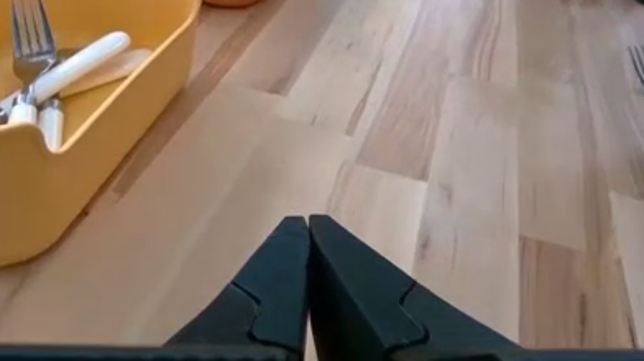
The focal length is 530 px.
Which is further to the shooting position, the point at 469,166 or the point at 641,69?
the point at 641,69

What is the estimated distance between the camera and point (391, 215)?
26.1 cm

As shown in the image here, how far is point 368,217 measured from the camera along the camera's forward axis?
10.18 inches

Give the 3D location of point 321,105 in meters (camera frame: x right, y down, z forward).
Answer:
(-0.001, -0.045, 0.321)

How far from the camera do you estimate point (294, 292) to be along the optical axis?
0.072 meters

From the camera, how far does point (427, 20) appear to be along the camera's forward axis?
0.425 m

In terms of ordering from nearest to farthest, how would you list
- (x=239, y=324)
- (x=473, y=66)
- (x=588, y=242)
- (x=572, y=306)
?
(x=239, y=324) → (x=572, y=306) → (x=588, y=242) → (x=473, y=66)

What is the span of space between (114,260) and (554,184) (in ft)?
0.731

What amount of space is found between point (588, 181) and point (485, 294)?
0.353ft

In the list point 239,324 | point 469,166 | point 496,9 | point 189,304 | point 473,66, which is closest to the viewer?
point 239,324

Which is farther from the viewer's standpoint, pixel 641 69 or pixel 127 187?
pixel 641 69

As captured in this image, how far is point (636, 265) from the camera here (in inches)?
10.07

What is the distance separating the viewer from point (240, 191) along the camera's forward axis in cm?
26.0

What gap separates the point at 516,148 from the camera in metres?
0.312

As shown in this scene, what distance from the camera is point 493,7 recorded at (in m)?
0.456

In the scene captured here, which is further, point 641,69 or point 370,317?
point 641,69

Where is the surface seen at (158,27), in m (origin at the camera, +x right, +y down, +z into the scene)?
(-0.101, -0.095, 0.315)

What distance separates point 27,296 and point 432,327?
0.625ft

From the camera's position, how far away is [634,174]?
305 mm

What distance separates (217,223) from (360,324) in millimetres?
181

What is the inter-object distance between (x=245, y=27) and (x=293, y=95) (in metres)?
0.094

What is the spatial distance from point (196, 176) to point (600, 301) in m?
0.188

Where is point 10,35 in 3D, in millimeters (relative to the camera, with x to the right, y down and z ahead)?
(-197, -92, 312)
